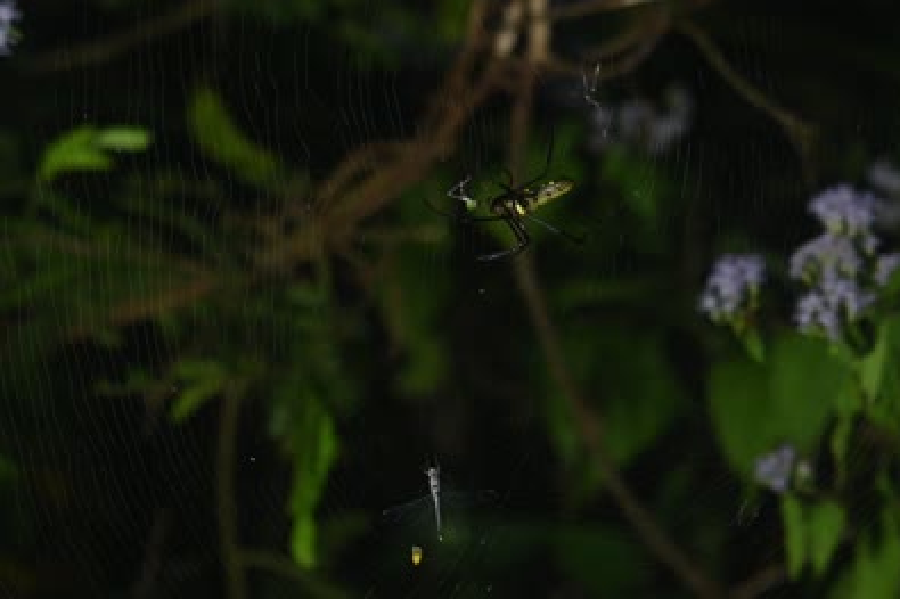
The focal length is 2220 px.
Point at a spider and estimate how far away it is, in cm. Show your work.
Position in the image: (513, 208)
Edges: (434, 210), (573, 187)
Size in pixels = √((573 - 434)² + (210 - 187)²) = 141 px
True size ≈ 8.6 cm
Depth = focal length × true size / size in pixels = 2220 × 8.6 / 141 = 135.4 cm
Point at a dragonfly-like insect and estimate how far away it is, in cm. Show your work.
Position in the image: (440, 499)
Edges: (381, 513), (495, 493)
Size in pixels = √((495 - 381)² + (513 - 493)²) = 116 px
True size ≈ 7.1 cm
Depth = focal length × true size / size in pixels = 2220 × 7.1 / 116 = 135.9 cm
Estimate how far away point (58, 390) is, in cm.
144.6
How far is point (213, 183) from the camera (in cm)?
151.5
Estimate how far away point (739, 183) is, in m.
1.581
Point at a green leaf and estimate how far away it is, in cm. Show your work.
Position in the image: (311, 477)
Edges: (301, 565), (317, 401)
Size in pixels = √((317 - 301)² + (565 - 401)²) = 165 px
True size ≈ 10.2 cm
Depth = focal length × true size / size in pixels = 2220 × 10.2 / 165 = 137.2 cm
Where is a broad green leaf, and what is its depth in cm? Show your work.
Position in the image: (775, 399)
Edges: (716, 436), (839, 360)
Size in pixels = √((839 - 716)² + (436 - 360)²) = 145 px
True size ≈ 9.3 cm
Depth = focal length × true size / size in pixels = 2220 × 9.3 / 145 = 142.4 cm
